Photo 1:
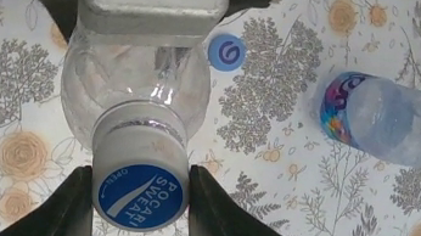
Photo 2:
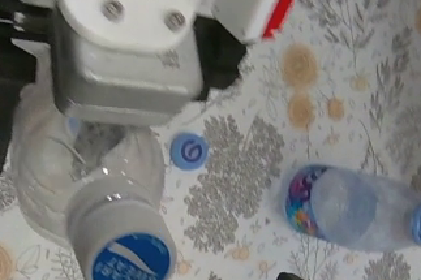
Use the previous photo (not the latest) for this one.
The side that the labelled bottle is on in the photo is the right.
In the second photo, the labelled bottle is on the right.
